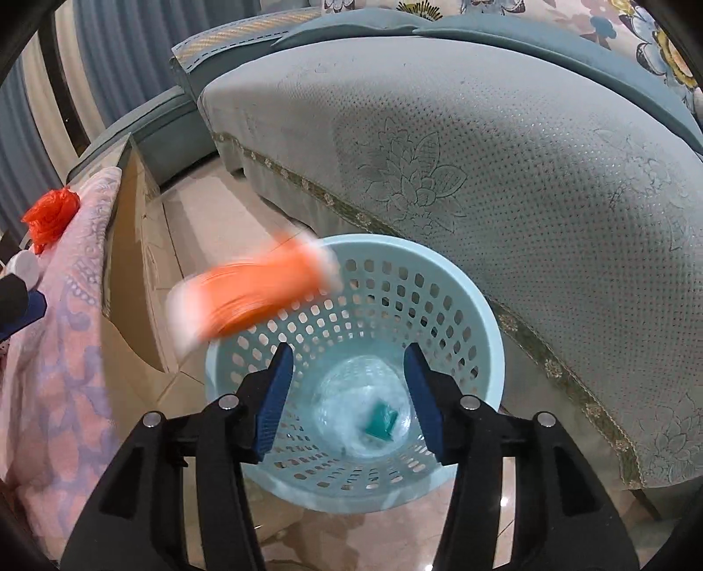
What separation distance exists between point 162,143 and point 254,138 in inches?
30.64

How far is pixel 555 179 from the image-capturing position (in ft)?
0.470

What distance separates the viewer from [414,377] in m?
0.105

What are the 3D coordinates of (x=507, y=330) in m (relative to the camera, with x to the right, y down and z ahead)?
(0.188, 0.054, 0.284)

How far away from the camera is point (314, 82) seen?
0.933 ft

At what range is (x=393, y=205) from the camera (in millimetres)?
323

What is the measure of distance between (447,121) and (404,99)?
52 millimetres

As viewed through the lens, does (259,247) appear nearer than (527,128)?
No

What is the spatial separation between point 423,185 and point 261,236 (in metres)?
0.556

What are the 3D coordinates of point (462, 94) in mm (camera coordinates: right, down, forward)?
(95, -162, 174)

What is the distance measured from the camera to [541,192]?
0.159 meters

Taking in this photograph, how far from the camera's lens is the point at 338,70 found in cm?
27.2

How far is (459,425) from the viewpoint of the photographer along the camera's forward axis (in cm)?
6.8

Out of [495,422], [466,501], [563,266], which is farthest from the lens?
[563,266]

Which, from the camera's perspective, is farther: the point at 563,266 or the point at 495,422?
the point at 563,266

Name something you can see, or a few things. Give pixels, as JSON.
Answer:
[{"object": "pale blue basket", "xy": [483, 308]}, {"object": "orange paper cup", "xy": [250, 298]}]

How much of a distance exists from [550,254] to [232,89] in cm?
69.2

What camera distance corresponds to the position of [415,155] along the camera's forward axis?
241 millimetres
